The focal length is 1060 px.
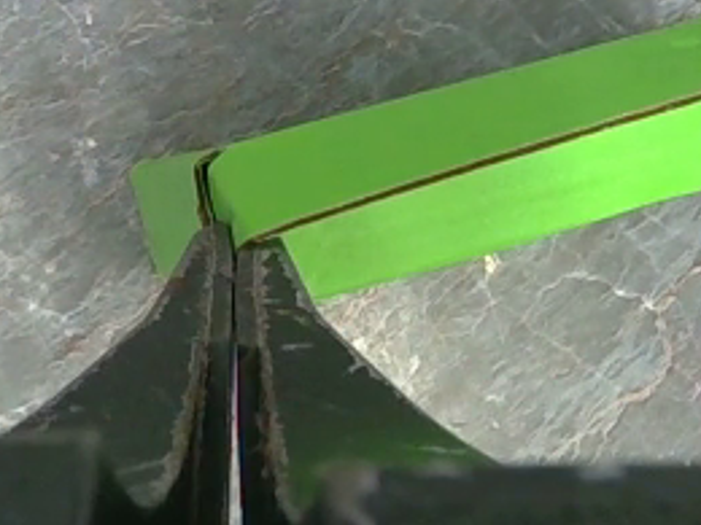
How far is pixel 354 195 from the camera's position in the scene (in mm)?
134

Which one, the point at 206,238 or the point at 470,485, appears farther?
the point at 206,238

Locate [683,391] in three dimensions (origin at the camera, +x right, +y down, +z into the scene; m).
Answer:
(0.077, 0.029, 0.261)

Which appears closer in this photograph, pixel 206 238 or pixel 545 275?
pixel 206 238

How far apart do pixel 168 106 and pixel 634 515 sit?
0.204 meters

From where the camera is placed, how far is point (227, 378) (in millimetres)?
101

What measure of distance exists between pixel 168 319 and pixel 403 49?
0.146 meters

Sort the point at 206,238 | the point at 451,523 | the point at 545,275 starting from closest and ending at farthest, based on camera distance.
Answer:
the point at 451,523 → the point at 206,238 → the point at 545,275

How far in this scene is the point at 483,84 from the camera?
15.7 centimetres

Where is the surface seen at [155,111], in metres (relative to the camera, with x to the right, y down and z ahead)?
(-0.043, -0.033, 0.227)

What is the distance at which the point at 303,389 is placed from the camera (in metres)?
0.093

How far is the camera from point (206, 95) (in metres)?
0.230

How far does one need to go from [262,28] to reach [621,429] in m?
0.124

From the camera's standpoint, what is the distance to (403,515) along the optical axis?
0.034m

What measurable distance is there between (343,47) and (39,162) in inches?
2.88

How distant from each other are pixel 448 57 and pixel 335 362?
0.158 m

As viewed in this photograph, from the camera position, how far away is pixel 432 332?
9.61 inches

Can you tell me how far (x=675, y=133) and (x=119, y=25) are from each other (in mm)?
123

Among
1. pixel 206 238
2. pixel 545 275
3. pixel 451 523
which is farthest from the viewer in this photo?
pixel 545 275

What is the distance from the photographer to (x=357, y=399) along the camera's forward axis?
9.1 centimetres

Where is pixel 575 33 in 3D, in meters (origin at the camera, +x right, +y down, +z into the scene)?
(0.054, -0.055, 0.254)

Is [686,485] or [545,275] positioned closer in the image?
[686,485]

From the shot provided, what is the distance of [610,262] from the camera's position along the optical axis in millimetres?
256
